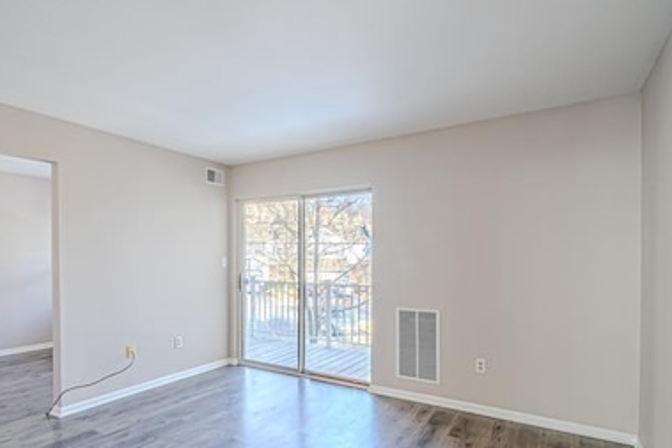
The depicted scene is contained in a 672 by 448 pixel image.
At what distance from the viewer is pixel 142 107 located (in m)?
3.07

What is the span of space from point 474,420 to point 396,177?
222cm

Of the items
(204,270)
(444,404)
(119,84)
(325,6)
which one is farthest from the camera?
(204,270)

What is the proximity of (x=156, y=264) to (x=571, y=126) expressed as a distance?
152 inches

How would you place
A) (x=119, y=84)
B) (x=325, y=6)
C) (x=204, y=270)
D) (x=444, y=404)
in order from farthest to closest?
(x=204, y=270)
(x=444, y=404)
(x=119, y=84)
(x=325, y=6)

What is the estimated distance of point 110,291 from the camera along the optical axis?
3554mm

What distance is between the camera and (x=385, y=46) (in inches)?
89.9

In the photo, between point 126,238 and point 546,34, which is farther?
point 126,238

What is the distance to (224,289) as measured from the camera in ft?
15.8

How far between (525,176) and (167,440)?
338 centimetres

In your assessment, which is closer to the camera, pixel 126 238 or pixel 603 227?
pixel 603 227

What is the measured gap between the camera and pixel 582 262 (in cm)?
308

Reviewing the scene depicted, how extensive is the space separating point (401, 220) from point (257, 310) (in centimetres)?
227

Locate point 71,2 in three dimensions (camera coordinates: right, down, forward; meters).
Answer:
(-1.20, -0.98, 1.83)

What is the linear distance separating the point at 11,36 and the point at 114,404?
2.92 metres

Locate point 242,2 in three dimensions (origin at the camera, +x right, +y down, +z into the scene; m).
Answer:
(-0.43, -0.97, 1.86)

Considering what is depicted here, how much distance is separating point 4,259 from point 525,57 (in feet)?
20.5

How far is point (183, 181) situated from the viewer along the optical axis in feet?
14.4

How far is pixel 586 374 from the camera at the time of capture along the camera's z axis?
9.80 ft

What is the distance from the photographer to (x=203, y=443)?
2.66m

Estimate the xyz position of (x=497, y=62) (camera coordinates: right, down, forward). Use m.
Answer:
(0.92, -0.92, 2.51)

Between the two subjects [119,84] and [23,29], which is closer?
[23,29]

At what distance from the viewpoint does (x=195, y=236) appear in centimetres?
449
